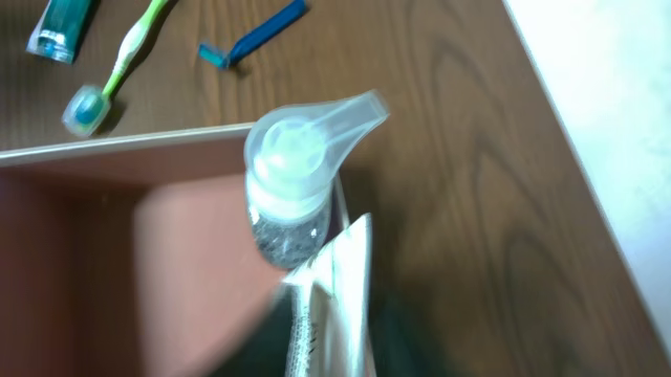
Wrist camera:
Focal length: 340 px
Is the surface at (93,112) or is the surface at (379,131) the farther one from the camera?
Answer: surface at (379,131)
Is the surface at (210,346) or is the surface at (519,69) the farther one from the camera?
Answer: surface at (519,69)
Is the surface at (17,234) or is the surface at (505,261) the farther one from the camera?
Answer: surface at (505,261)
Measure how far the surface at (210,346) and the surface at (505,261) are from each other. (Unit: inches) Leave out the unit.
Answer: 10.2
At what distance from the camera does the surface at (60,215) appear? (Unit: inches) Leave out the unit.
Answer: 9.6
